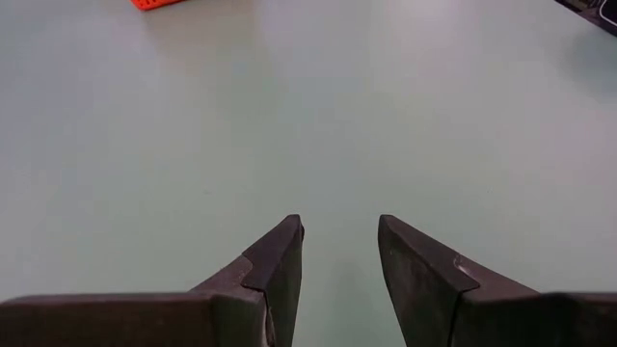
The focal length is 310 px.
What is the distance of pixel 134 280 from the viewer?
162 mm

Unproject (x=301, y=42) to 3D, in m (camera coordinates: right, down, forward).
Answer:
(-0.009, -0.117, 0.271)

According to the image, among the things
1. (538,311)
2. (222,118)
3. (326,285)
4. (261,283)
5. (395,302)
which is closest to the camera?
(538,311)

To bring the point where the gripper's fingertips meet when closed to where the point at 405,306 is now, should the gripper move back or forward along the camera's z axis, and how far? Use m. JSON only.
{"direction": "back", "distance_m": 0.026}

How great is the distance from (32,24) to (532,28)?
1.666ft

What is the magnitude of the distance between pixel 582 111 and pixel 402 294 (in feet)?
0.649

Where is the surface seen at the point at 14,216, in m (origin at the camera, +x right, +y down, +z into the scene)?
(-0.188, 0.025, 0.195)

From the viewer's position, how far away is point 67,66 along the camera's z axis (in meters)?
0.291

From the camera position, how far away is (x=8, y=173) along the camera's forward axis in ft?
0.713

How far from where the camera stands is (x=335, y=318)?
14.2cm

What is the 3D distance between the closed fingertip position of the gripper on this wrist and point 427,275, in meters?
0.043

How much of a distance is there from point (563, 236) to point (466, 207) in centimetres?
4.6

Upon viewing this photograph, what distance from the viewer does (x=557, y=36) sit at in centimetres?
23.9

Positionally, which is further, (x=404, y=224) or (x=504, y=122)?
(x=504, y=122)

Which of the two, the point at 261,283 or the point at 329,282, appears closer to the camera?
the point at 261,283

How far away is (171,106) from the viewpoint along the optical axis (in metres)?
0.240

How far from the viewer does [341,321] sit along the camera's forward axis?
0.141 meters

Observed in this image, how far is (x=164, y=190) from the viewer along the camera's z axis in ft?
0.637

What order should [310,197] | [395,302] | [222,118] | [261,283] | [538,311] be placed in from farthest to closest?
[222,118] > [310,197] > [395,302] > [261,283] > [538,311]

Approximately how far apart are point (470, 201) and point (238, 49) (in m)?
0.224

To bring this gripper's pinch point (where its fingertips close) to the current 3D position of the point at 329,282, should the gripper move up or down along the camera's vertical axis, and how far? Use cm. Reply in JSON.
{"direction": "down", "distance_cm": 3.3}

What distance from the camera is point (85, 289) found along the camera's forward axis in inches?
6.32

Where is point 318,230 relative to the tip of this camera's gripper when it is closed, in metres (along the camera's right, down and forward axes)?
(-0.006, 0.010, 0.059)

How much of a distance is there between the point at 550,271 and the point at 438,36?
0.643ft

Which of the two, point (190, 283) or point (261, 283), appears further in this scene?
point (190, 283)

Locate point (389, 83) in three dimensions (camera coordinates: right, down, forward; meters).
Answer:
(0.058, -0.069, 0.229)

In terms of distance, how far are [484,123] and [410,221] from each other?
8.7cm
